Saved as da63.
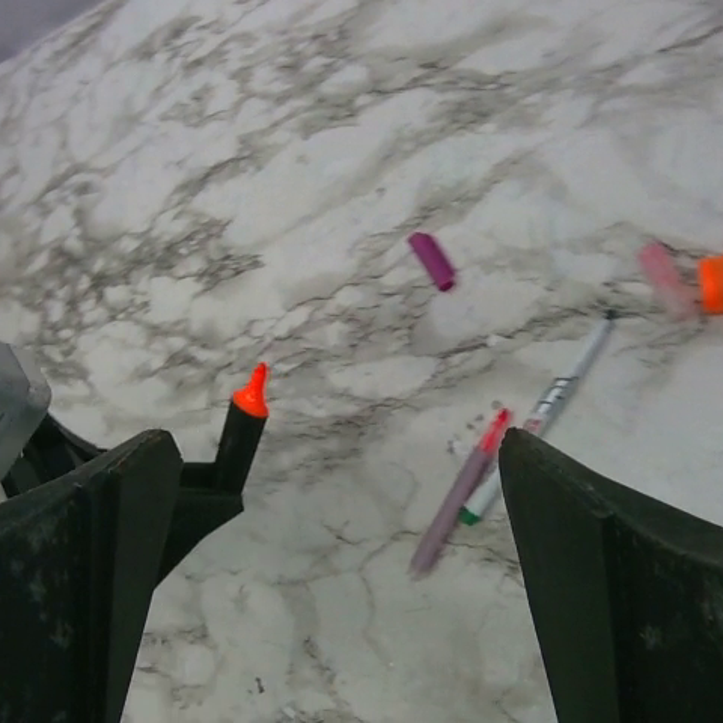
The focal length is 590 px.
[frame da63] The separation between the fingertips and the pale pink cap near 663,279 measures 8.9 inches.
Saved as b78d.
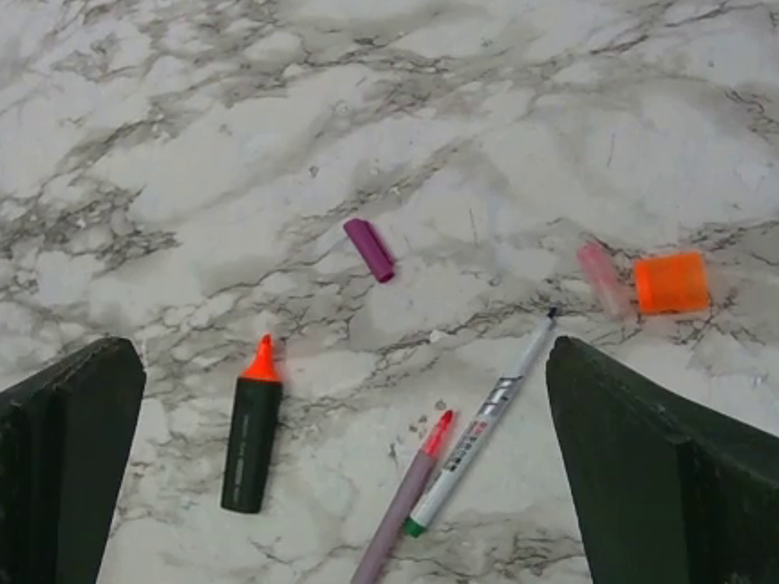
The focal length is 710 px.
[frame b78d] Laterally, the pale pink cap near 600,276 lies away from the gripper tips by 4.8 inches right.
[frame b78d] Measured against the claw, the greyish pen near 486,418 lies right.
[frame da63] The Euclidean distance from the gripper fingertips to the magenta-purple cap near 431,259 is 9.1 inches.
